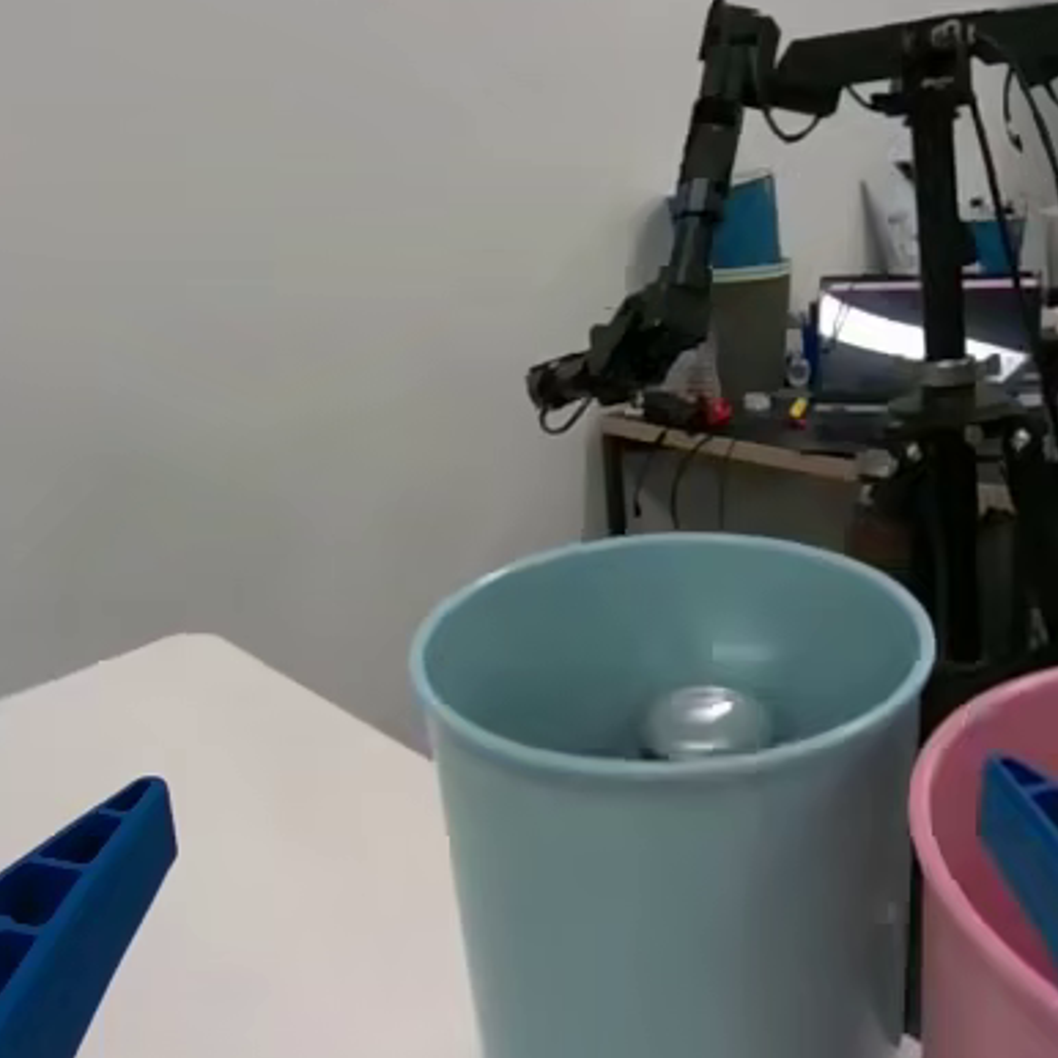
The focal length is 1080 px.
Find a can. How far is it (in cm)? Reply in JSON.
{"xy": [708, 719], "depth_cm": 40.4}
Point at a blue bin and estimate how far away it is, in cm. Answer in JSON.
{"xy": [664, 979], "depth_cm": 29.6}
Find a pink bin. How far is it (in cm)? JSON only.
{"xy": [1048, 1034], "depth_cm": 19.3}
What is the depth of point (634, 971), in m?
0.30
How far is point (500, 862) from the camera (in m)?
0.30
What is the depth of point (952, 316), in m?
0.83
